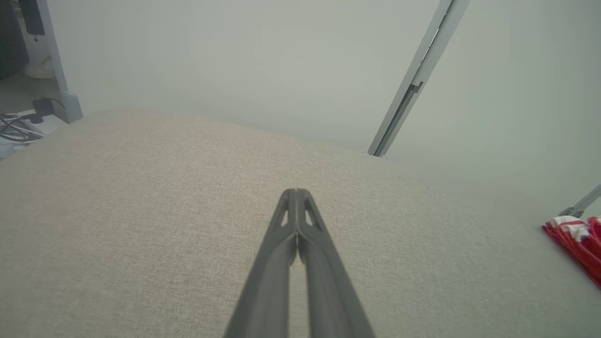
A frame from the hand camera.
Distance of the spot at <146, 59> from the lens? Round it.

I'd estimate 62 centimeters.

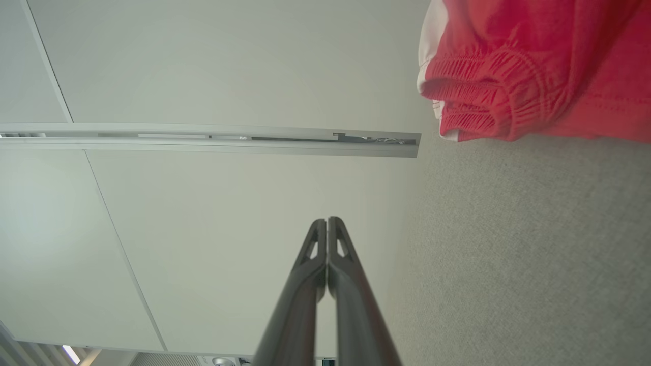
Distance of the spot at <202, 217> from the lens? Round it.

I'd estimate 85 centimeters.

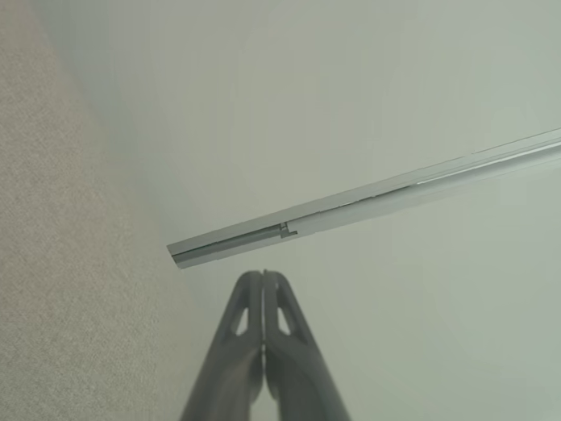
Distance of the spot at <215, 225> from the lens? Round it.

I'd estimate 78 centimeters.

